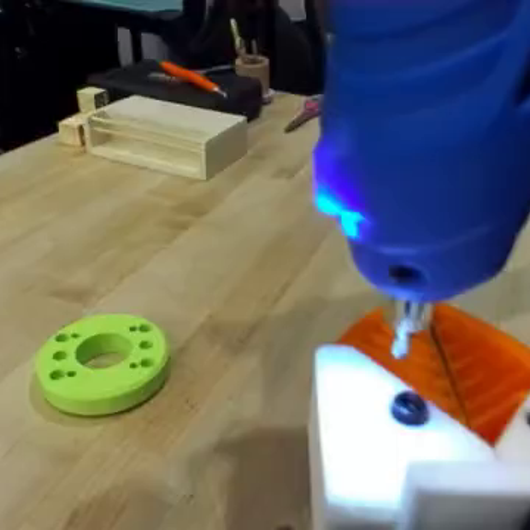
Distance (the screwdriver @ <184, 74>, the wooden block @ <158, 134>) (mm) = 189
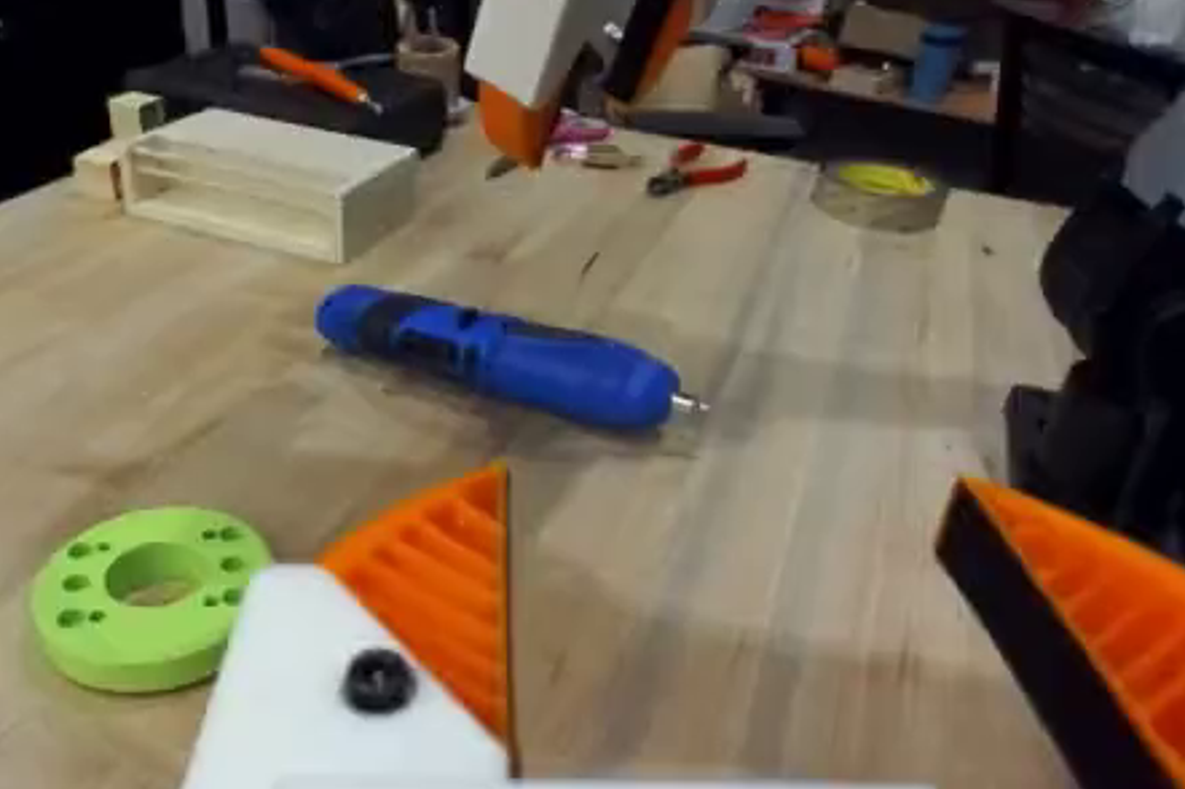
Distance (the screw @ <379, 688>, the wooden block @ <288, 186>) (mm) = 591
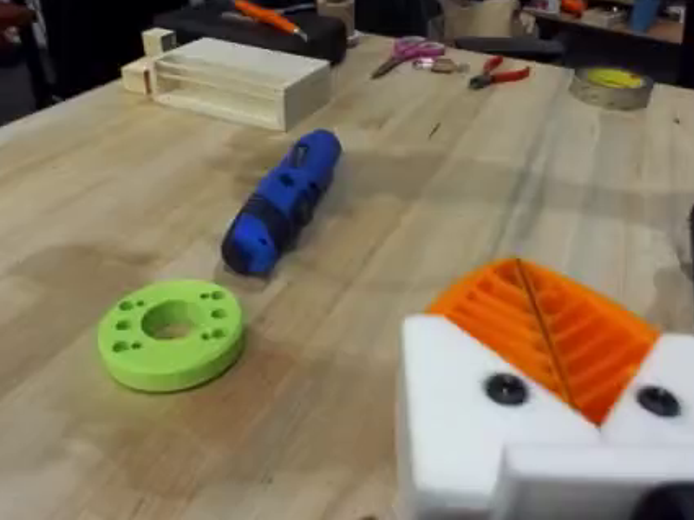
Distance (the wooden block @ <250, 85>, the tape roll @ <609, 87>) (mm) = 465
